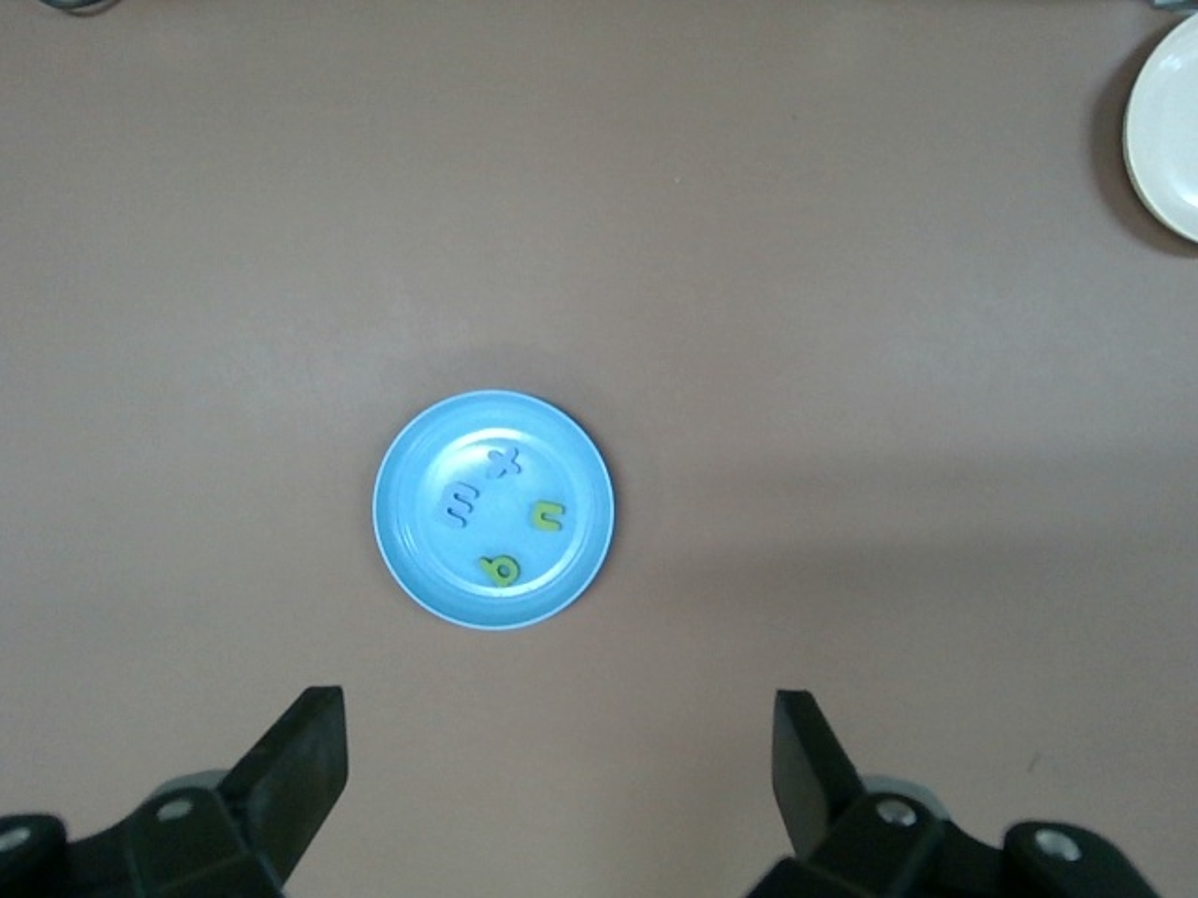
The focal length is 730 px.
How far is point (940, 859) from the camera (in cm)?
9.8
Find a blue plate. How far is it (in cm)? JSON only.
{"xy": [414, 537], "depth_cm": 61.5}
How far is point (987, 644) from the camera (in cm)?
63.3
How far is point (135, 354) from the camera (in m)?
0.614
